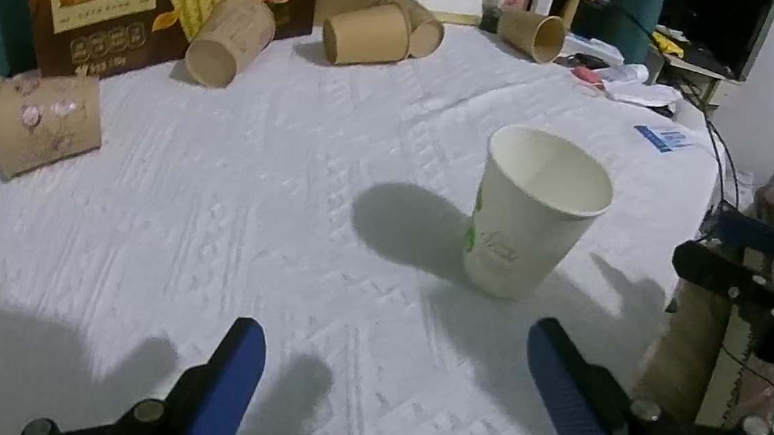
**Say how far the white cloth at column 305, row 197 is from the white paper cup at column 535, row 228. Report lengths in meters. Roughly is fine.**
0.15 meters

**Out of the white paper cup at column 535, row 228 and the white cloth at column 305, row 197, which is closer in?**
The white paper cup

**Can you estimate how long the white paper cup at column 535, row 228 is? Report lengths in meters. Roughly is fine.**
0.10 meters

